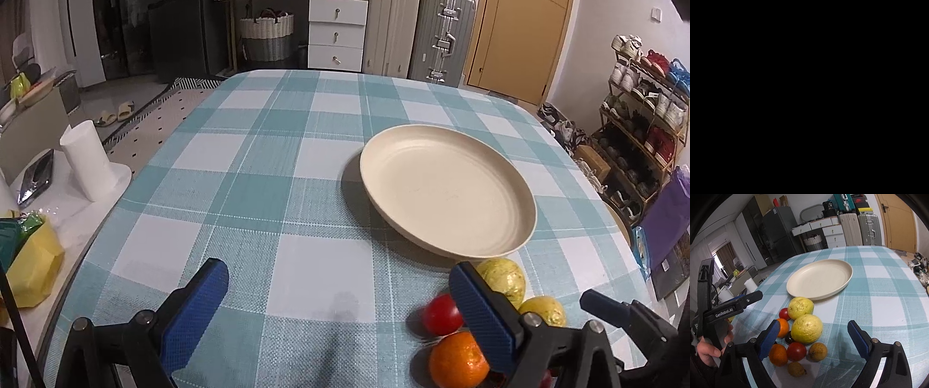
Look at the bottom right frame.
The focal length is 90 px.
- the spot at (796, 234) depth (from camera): 1483 millimeters
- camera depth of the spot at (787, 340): 143 millimeters
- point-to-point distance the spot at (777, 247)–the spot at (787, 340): 2301 millimeters
